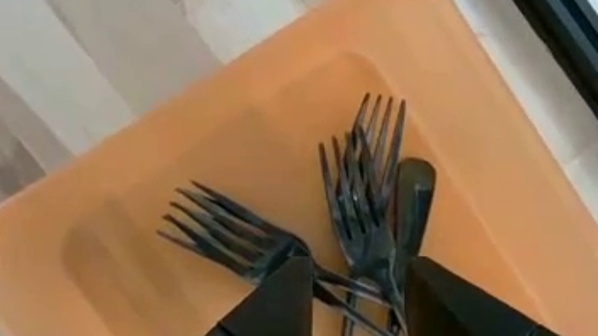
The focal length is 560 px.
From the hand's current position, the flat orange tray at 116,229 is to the left.
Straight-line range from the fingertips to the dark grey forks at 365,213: 141 mm.
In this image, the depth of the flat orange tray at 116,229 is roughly 234 mm.
